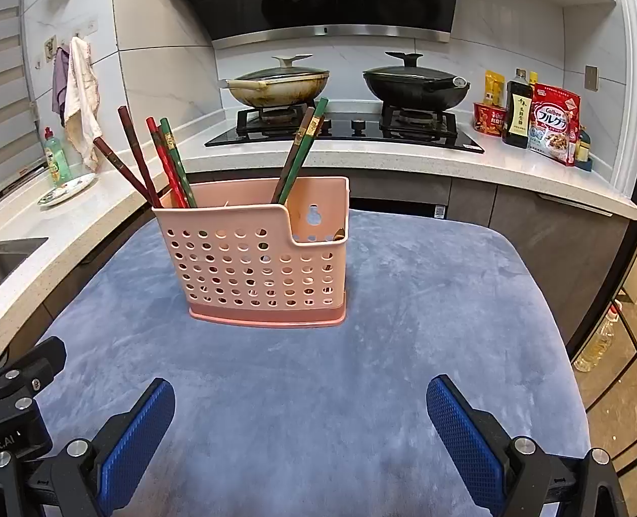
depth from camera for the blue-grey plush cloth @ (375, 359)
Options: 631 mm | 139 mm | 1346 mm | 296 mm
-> 296 mm
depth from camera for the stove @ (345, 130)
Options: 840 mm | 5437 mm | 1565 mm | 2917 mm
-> 840 mm
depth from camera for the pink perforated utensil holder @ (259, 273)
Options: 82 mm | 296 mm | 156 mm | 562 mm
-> 296 mm
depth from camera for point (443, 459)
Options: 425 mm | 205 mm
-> 205 mm
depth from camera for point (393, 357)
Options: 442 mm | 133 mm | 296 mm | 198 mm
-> 296 mm
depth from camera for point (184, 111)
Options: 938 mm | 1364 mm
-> 938 mm
